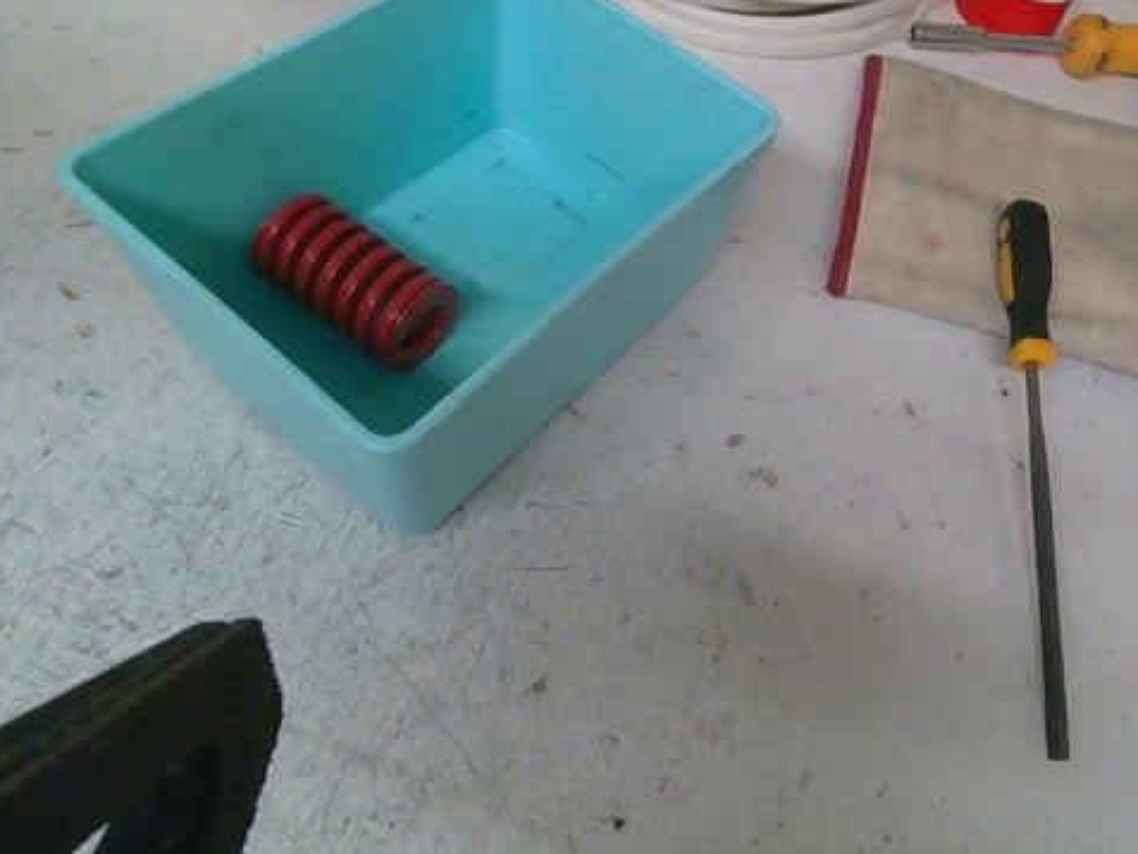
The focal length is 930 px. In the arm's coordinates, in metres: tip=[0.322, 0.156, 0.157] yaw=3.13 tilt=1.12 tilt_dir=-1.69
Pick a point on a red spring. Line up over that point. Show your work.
Red spring: pixel (316, 254)
Spot straight below the gripper: (571, 848)
Error right in the image ≈ -0.085 m
Error up in the image ≈ 0.134 m
Image right, in the arm's axes = (cos(yaw), sin(yaw)) = (cos(3.13), sin(3.13)) = (-1.000, 0.012)
Image up, in the arm's axes = (-sin(yaw), cos(yaw)) = (-0.012, -1.000)
Move = error right × image right + error up × image up = -0.085 × (-1.000, 0.012) + 0.134 × (-0.012, -1.000) = (0.083, -0.135) m
New position = tip + move = (0.322, 0.156) + (0.083, -0.135) = (0.405, 0.021) m
Length of the move = √(0.083² + (-0.135)²) = 0.158 m
Lined up already (within 0.02 m)? 0.158 ≥ 0.02, so no
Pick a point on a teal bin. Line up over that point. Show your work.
Teal bin: pixel (506, 125)
Spot straight below the gripper: (571, 848)
Error right in the image ≈ -0.044 m
Error up in the image ≈ 0.222 m
Image right, in the arm's axes = (cos(yaw), sin(yaw)) = (cos(3.13), sin(3.13)) = (-1.000, 0.012)
Image up, in the arm's axes = (-sin(yaw), cos(yaw)) = (-0.012, -1.000)
Move = error right × image right + error up × image up = -0.044 × (-1.000, 0.012) + 0.222 × (-0.012, -1.000) = (0.041, -0.223) m
New position = tip + move = (0.322, 0.156) + (0.041, -0.223) = (0.363, -0.067) m
Length of the move = √(0.041² + (-0.223)²) = 0.227 m
Lined up already (within 0.02 m)? 0.227 ≥ 0.02, so no
